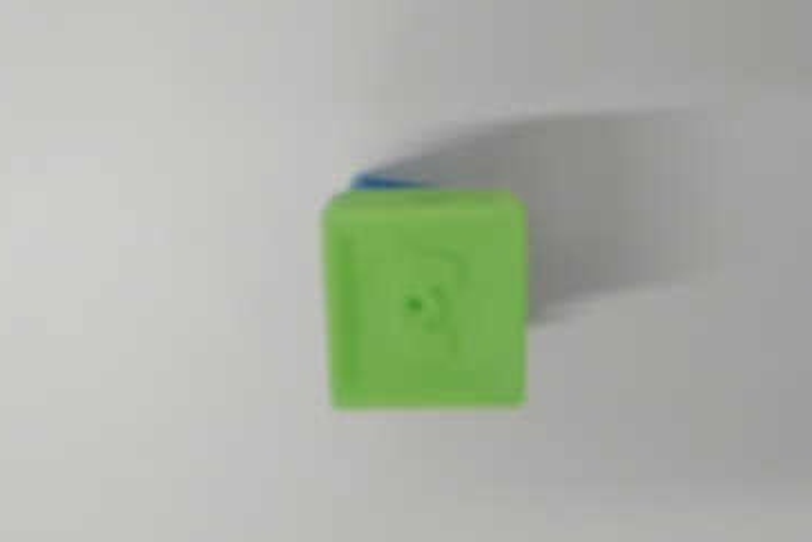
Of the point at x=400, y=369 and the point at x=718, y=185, the point at x=718, y=185 is lower.
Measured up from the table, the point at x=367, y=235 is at 102 mm.
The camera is 405 mm above the table.
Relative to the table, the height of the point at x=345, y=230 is 103 mm.
